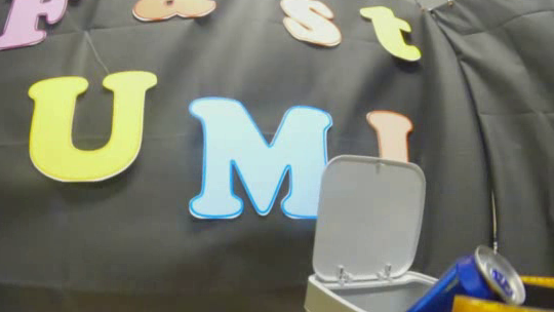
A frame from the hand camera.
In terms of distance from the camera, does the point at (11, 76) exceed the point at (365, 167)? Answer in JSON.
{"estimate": true}

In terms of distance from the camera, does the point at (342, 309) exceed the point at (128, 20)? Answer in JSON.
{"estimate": false}

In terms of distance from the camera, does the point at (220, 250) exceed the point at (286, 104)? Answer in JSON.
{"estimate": false}

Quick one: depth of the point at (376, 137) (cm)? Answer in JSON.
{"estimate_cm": 89.2}

